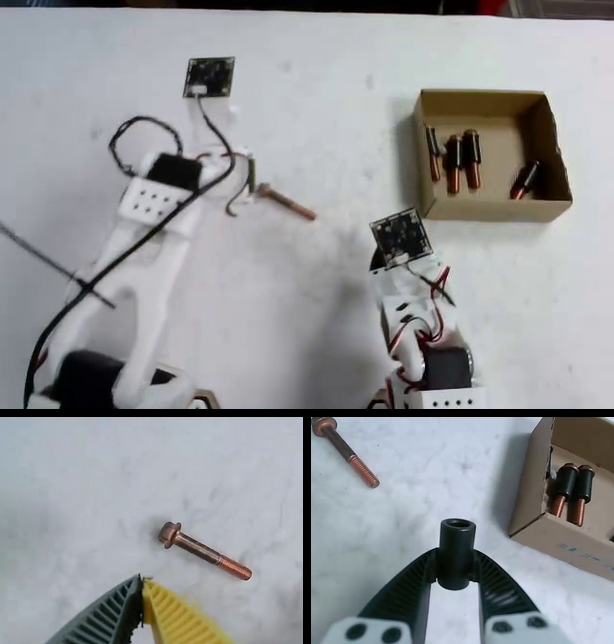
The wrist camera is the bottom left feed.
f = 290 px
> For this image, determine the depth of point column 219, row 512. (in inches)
8.0 inches.
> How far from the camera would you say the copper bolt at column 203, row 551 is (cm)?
19.4 centimeters.
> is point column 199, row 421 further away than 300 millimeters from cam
No.
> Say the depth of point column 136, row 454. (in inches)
7.8 inches.
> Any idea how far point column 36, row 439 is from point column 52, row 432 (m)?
0.012 meters.
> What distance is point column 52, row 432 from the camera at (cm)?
19.1 centimeters.
